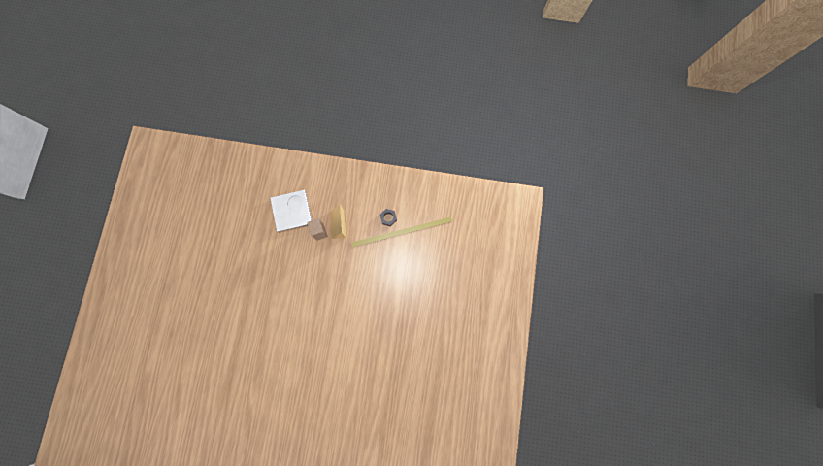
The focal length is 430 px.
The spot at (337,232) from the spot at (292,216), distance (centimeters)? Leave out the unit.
13
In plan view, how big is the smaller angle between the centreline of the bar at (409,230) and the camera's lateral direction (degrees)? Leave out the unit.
15
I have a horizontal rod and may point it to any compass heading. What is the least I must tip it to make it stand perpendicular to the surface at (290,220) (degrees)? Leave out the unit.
90
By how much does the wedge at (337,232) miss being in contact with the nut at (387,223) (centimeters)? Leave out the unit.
9
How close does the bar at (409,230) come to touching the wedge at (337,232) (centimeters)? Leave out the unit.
2
